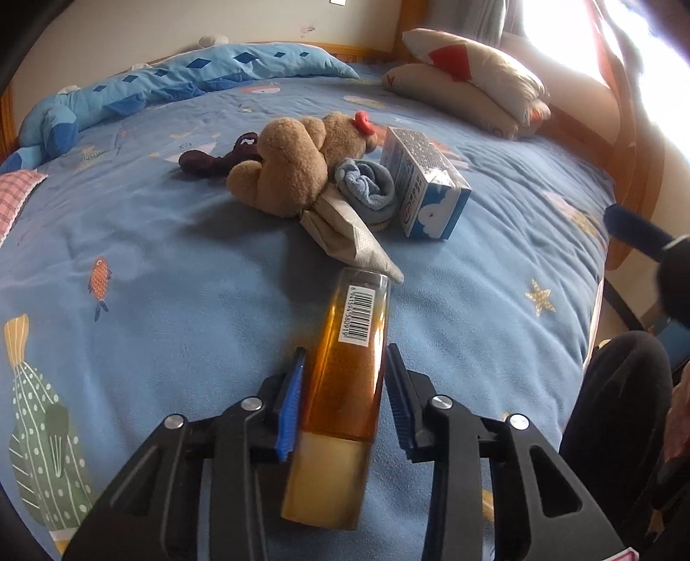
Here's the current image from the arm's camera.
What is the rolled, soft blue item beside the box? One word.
Cloth

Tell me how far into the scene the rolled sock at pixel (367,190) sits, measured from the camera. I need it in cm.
16.5 centimetres

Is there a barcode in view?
Yes, there is.

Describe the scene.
A black two-fingered gripper is over a bed with a blue patterned cover, with an amber container between its fingers. Further back are a fuzzy brown toy, a rolled blue cloth and a small box. Pillows rest near the far end of the bed.

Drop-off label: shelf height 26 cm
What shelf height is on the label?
The label gives a shelf height of 26 cm.

